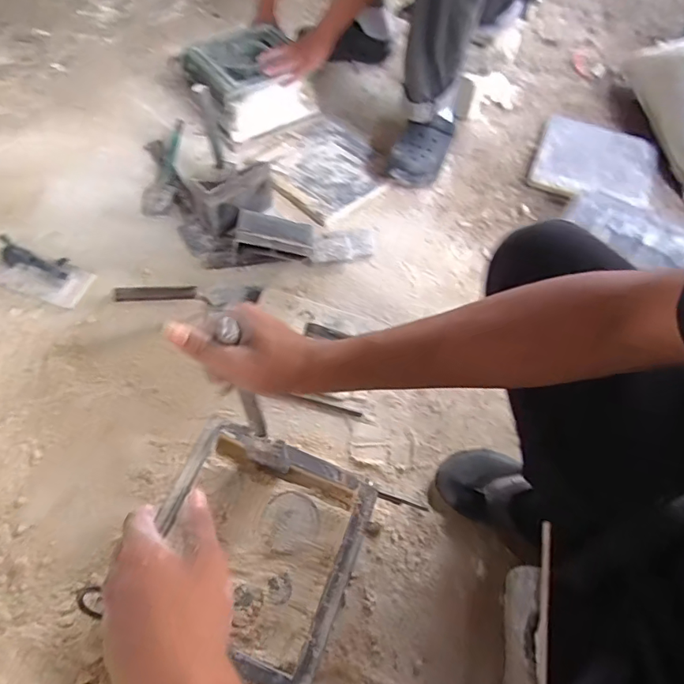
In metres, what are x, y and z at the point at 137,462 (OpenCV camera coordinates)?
(-0.313, 0.183, 0.754)

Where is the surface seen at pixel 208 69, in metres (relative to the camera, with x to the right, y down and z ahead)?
(-0.282, -0.576, 1.024)

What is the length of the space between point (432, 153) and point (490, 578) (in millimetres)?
788

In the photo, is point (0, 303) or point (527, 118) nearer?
point (0, 303)

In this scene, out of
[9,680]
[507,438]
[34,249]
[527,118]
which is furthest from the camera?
[527,118]

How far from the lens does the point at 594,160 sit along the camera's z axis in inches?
43.21

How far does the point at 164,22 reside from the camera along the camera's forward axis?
136.3 centimetres

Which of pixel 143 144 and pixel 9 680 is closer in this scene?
pixel 9 680

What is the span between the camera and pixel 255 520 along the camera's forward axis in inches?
23.81

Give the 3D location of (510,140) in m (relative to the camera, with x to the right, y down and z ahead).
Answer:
(0.392, -0.470, 1.147)

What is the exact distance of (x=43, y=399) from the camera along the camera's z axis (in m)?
0.79

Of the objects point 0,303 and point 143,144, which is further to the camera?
point 143,144

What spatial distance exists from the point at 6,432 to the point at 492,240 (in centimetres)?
91.7

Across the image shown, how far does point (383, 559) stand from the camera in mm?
702

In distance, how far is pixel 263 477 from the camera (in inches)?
24.80

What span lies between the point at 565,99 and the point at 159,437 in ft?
4.04

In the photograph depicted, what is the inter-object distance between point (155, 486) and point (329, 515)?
0.949 ft

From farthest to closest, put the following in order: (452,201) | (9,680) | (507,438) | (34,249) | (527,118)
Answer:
(527,118), (452,201), (34,249), (507,438), (9,680)

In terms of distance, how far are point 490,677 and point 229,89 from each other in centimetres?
108.6

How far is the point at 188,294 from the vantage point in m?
0.83

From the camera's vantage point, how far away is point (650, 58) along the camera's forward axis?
1214 millimetres

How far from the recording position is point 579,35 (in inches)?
56.36

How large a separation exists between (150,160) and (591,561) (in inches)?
41.41
